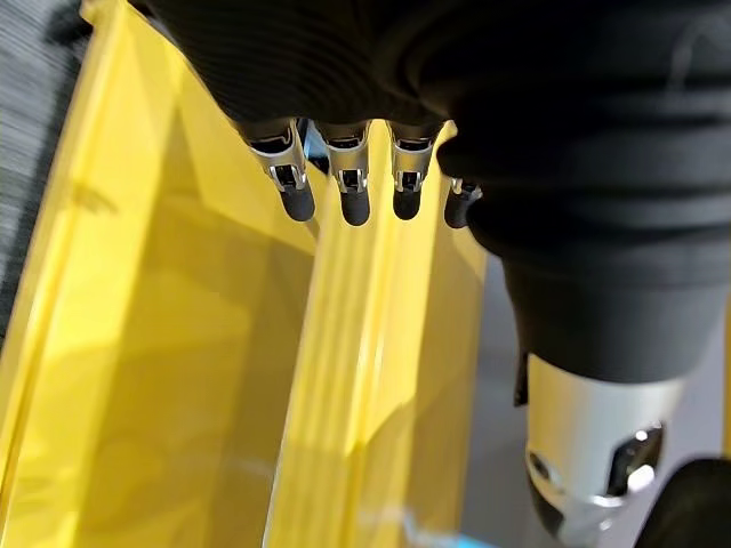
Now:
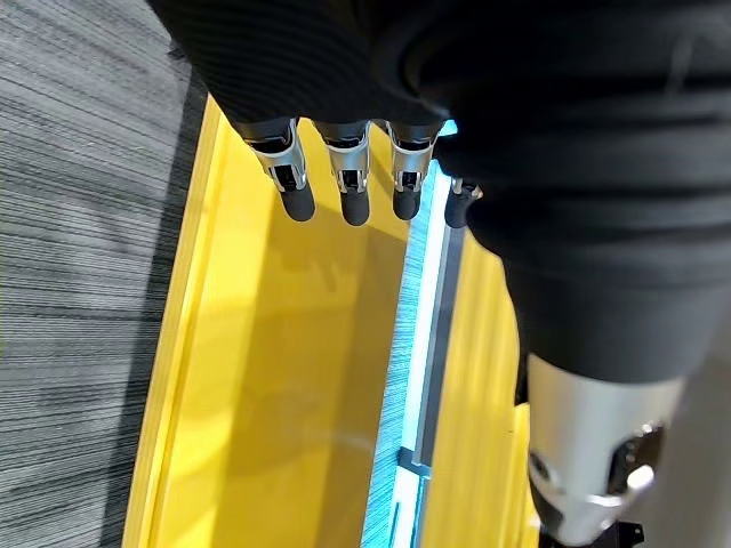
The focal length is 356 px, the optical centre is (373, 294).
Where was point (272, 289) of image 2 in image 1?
[149, 302]
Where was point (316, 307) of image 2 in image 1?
[206, 323]
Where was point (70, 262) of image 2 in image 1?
out of view
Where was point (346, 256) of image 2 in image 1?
[244, 270]
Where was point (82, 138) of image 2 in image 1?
out of view
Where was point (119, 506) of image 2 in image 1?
out of view
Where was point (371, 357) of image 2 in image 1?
[272, 377]
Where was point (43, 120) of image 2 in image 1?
out of view
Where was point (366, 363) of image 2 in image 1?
[265, 383]
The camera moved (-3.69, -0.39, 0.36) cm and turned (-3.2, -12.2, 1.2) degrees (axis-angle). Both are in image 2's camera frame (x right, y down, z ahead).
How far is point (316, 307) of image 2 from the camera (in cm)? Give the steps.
Same point in image 1: (206, 323)
Lens distortion: small
Without the rotation = (206, 323) rotated by (3.2, 12.2, -1.2) degrees = (292, 304)
Parallax in x = 292 − 316 = -24 px
Pixels from centre = 292 − 373 = -81 px
Depth = (focal length × move right − pixels from centre × move ahead) / parallax = (356 × (-3.69) − (-81) × 0.36) / (-24) = (-1313.64 − (-29.16)) / (-24) = -1284.48 / (-24) = 53.5 cm
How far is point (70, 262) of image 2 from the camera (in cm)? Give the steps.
Same point in image 1: out of view, so can't triangulate
Estimated depth ≈ 42.2 cm
